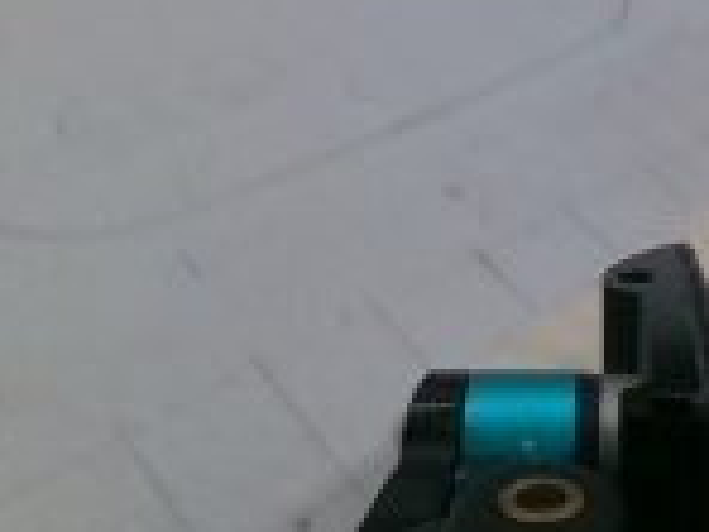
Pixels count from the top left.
From the camera's point of view, is the spot at (668, 117) more than 10 cm away? yes
Guess how far the spot at (514, 515) is from the lens. I need it in centimeters. The spot at (514, 515) lies at roughly 6.8 cm from the camera.
How far back from the lens is the spot at (45, 88)? I need it in centimeters. The range from the camera to the spot at (45, 88) is 19.7 cm.
Need to know if the spot at (467, 505) is further from the camera than the spot at (634, 232). no
How far is the spot at (514, 515) to the spot at (45, 88)? I need it in centimeters. The spot at (514, 515) and the spot at (45, 88) sit about 15.0 cm from each other.
